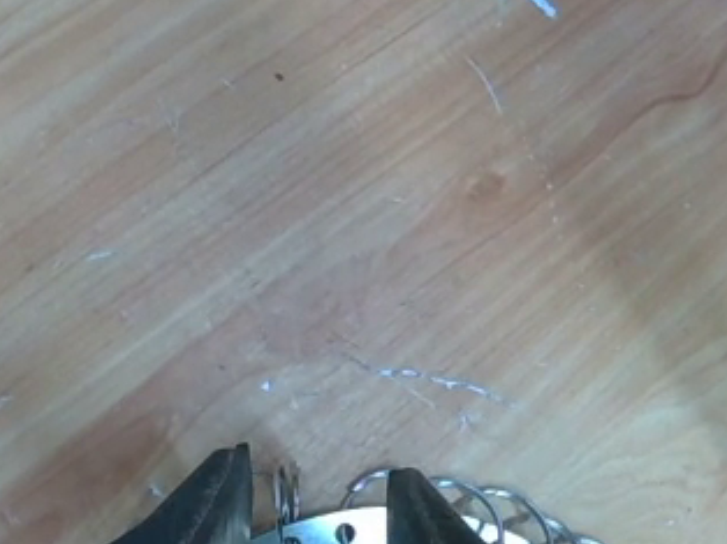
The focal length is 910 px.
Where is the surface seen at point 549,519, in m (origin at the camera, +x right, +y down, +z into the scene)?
(0.041, 0.054, 0.196)

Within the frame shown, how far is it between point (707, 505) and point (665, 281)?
54 mm

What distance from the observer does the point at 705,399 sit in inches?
8.38

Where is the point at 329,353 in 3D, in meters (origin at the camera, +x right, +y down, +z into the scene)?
(-0.007, 0.017, 0.183)

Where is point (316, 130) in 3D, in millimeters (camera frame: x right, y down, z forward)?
(-10, -28, 186)

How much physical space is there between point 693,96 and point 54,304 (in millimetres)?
151

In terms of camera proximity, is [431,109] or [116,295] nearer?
[116,295]

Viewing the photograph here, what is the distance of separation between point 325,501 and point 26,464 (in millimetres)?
59

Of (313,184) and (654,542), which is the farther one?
(654,542)

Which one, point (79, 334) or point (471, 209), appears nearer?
point (79, 334)

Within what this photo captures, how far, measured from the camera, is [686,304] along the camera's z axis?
0.699ft

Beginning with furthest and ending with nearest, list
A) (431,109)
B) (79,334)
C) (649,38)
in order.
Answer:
(649,38) > (431,109) > (79,334)

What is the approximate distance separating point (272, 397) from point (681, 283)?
0.329ft

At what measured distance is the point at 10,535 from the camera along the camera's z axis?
0.16m

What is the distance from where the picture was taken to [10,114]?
16.6 cm

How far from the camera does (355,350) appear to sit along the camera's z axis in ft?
0.61

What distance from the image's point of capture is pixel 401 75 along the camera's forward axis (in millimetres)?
194

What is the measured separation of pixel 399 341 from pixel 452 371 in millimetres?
14

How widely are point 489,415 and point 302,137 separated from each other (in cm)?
7.0

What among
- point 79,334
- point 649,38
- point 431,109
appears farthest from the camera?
point 649,38

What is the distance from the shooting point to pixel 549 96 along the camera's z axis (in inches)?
8.08

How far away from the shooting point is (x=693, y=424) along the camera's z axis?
8.32 inches

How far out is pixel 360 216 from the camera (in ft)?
0.62
